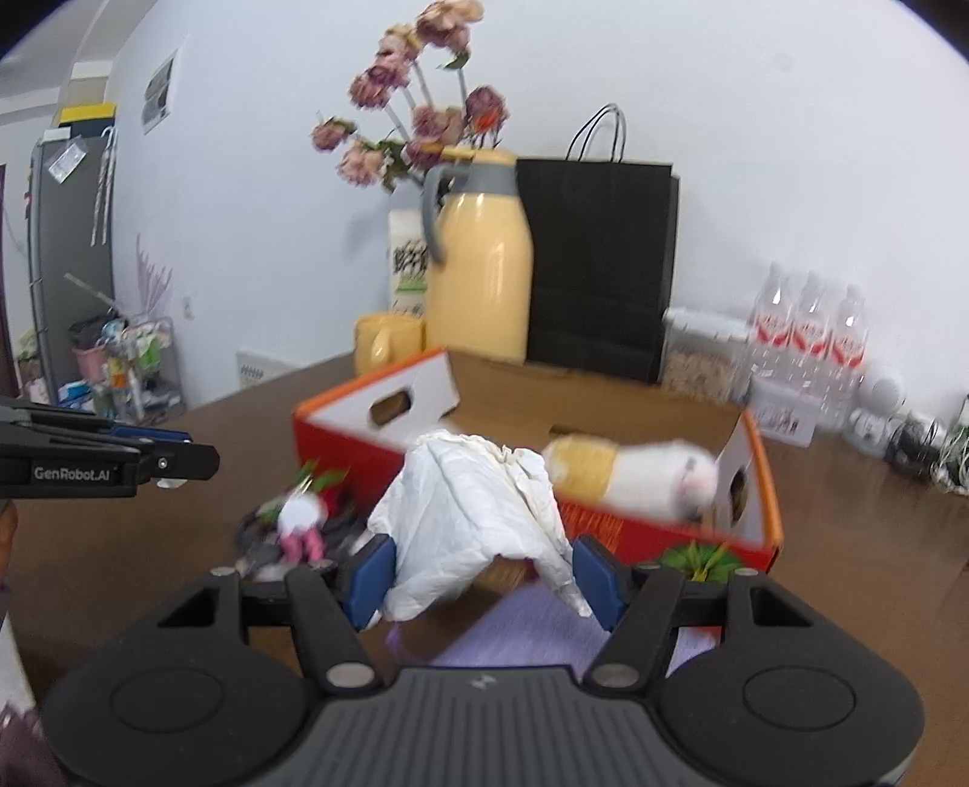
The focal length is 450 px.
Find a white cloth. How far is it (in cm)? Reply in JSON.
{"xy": [466, 501], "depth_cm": 12.9}
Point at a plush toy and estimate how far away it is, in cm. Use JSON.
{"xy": [664, 482], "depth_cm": 25.2}
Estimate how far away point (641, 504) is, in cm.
25.4
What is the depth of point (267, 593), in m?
0.086
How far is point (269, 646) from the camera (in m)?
0.209
